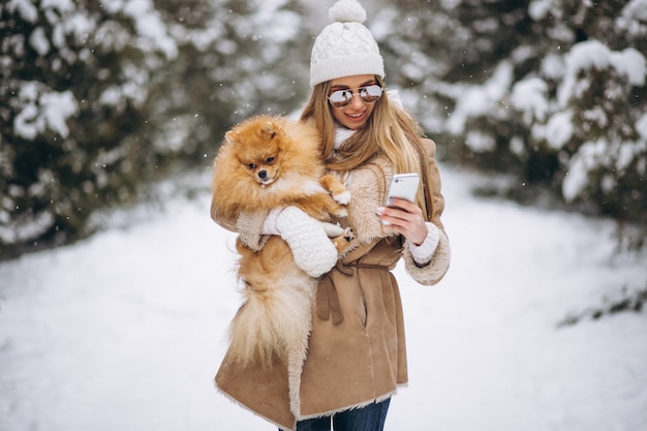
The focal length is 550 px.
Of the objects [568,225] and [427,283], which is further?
[568,225]

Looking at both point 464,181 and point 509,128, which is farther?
point 464,181

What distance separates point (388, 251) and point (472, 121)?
6.49m

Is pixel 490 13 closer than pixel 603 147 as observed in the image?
No

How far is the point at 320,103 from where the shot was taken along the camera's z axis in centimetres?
225

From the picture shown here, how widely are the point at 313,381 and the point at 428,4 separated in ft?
26.4

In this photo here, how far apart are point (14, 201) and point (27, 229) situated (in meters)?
0.87

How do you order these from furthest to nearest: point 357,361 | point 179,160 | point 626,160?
point 179,160 → point 626,160 → point 357,361

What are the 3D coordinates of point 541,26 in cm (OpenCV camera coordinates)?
(301, -262, 761)

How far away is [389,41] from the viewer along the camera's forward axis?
9469 millimetres

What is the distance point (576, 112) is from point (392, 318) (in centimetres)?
481

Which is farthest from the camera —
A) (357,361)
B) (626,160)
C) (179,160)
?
(179,160)

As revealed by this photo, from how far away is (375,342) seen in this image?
2037mm

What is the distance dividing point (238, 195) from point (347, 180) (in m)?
0.43

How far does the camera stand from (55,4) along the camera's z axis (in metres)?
6.36

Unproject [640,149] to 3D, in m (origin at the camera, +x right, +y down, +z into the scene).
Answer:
(3.05, -0.64, 5.30)

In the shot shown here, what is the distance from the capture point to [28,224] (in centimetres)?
732

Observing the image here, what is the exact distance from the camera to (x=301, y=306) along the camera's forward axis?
204cm

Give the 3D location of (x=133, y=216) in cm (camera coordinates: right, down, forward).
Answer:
(-296, 2, 859)

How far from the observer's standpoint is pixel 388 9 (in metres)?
9.37

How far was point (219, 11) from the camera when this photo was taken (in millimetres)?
9102

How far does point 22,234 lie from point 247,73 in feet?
15.0

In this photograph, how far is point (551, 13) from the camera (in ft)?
23.5
